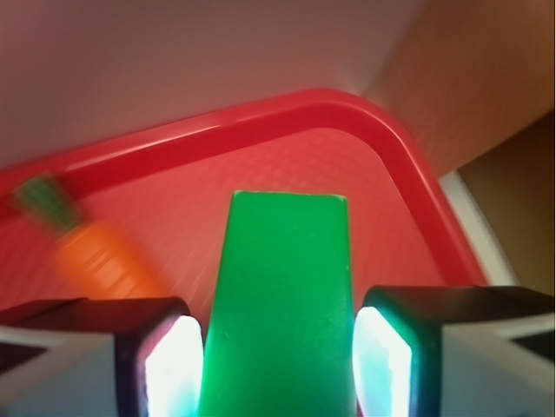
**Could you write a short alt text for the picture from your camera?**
A robot gripper's fingers on either side of a green block over a red tray, with a toy-like carrot nearby.

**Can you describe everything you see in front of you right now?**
I'm looking into a red tray with a raised rim and a rounded corner. A plain green block is between my two gripper fingers, and an orange carrot with a green top lies to its left. Beyond the tray there is a blurry pale surface, with something brown at the upper right.

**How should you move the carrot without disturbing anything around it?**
Grip its middle gently and lift straight up.

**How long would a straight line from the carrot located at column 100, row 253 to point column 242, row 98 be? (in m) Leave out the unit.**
0.103

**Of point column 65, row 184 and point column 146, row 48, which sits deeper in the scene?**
point column 65, row 184

